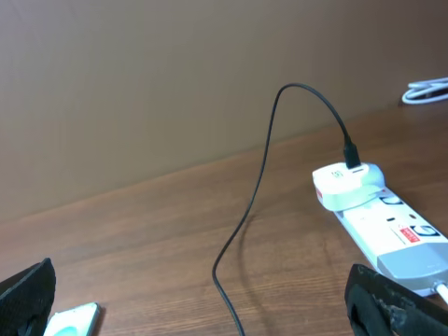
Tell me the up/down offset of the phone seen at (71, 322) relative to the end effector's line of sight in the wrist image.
down by 24.1 cm
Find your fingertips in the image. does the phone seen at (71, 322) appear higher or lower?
lower
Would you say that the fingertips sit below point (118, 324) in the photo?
no
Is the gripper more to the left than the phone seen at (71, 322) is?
no
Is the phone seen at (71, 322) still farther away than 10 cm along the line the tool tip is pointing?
yes
